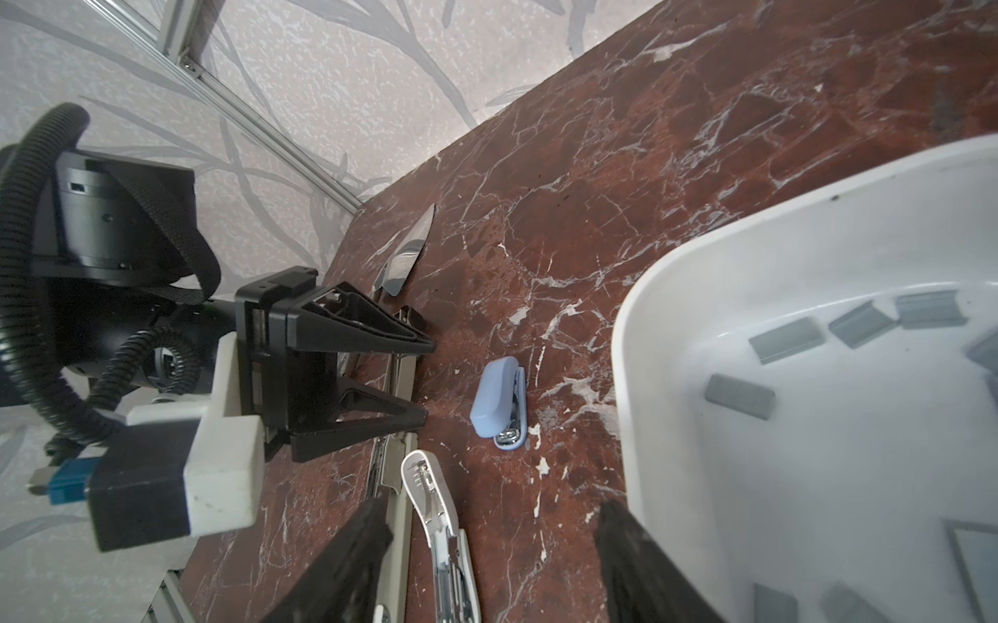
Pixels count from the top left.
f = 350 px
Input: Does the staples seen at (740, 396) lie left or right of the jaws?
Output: Right
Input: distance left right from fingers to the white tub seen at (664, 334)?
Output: Right by 9.6 cm
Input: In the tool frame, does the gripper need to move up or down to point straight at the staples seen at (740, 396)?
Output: Down
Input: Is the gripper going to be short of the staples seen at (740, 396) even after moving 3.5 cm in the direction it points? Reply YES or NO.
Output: YES
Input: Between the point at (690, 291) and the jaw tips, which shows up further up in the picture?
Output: The point at (690, 291)
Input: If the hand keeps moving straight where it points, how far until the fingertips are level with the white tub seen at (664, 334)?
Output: 9.8 cm
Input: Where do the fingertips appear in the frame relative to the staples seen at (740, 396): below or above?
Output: Below
